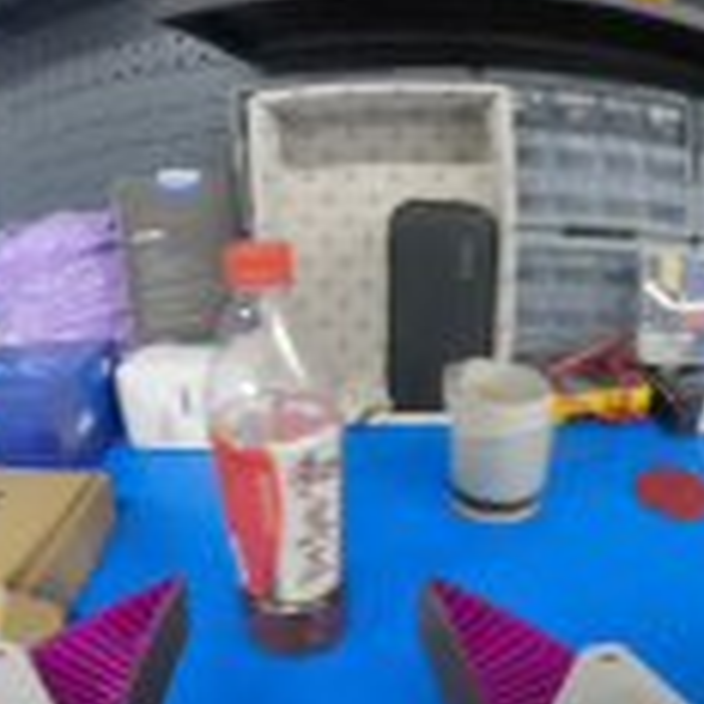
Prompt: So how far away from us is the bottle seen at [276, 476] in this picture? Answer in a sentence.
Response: The distance from the camera to the bottle seen at [276, 476] is 22.7 centimeters.

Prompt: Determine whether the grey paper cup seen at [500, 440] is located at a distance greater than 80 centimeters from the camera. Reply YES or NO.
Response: NO

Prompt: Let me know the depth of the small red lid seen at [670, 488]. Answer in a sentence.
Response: The distance from the camera to the small red lid seen at [670, 488] is 40.6 centimeters.

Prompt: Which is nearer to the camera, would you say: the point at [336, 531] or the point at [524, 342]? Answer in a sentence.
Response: When the point at [336, 531] and the point at [524, 342] are compared by distance to the camera, the closer is the point at [336, 531].

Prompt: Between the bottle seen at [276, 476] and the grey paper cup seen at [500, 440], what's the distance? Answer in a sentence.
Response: The 3D distance between the bottle seen at [276, 476] and the grey paper cup seen at [500, 440] comes to 20.3 centimeters.

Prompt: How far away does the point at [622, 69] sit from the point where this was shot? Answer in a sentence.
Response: Along the camera's viewing axis, the point at [622, 69] is 61.9 centimeters out.

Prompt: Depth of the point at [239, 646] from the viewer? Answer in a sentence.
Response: The image puts the point at [239, 646] at a depth of 28.2 centimeters.

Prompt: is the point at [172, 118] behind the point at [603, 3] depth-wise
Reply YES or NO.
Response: YES

